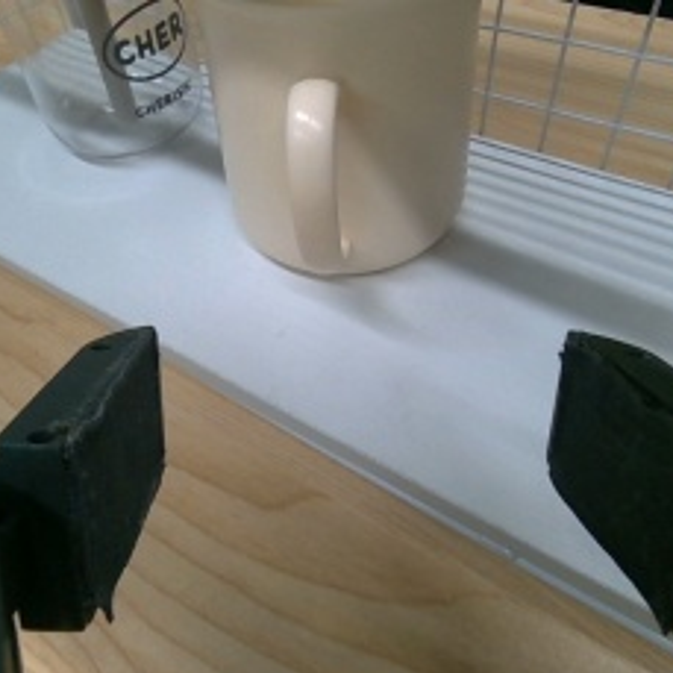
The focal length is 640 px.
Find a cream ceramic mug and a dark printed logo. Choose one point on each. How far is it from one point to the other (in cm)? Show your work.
Cream ceramic mug: pixel (342, 74), depth ≈ 16.2 cm
Dark printed logo: pixel (142, 45), depth ≈ 23.8 cm
Gap in the image plane ≈ 8.3 cm
Depth gap = 23.8 - 16.2 = 7.6 cm
Total distance = √(gap in the image plane² + depth gap²) = √(8.3² + 7.6²) = 11.3 cm
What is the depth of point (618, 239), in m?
0.22
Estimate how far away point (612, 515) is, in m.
0.09
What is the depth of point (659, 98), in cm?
29.5
